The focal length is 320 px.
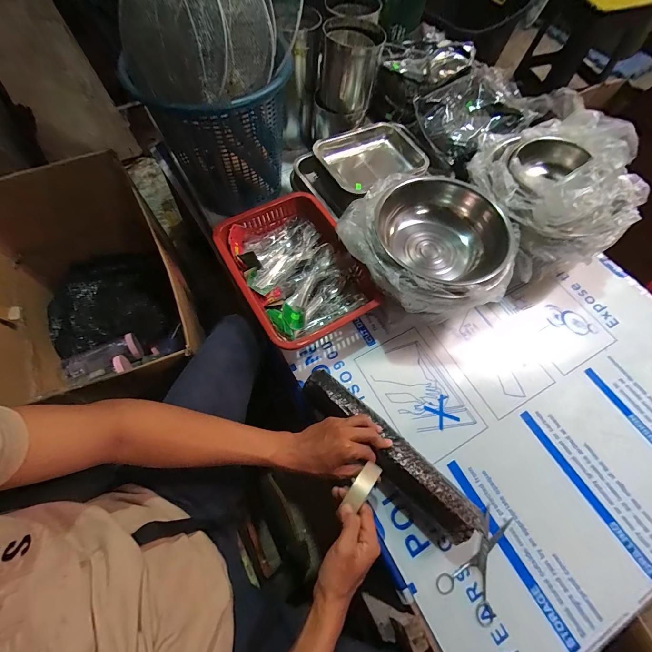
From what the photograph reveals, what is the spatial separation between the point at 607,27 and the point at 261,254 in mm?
1955

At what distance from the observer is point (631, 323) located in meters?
0.71

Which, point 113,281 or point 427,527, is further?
point 113,281

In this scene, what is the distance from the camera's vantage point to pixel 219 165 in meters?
0.82

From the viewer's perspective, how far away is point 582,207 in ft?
1.84

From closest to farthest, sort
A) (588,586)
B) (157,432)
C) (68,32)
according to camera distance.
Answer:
(157,432), (588,586), (68,32)

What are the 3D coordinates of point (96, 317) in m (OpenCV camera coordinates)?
(-0.777, -0.028, 1.079)

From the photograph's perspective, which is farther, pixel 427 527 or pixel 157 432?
pixel 427 527

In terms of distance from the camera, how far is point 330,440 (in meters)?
0.49

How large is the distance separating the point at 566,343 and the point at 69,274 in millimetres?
1459

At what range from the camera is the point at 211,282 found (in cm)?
122.7

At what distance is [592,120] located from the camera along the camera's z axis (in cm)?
67.8

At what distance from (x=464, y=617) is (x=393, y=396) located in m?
0.35

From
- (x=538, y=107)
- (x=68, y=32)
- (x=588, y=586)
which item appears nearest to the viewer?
(x=588, y=586)

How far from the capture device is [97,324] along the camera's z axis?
107.5 centimetres

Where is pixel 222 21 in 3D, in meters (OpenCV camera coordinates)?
(-0.161, -0.472, 0.495)

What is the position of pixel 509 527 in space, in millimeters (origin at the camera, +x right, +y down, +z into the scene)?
(316, 345, 548)

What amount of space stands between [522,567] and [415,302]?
472 mm

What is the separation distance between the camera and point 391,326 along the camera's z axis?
0.69 meters

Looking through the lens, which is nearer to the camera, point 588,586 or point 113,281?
point 588,586

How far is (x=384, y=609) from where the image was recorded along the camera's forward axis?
1.878 ft

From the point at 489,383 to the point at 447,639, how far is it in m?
0.43

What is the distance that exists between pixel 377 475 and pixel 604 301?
2.222 ft
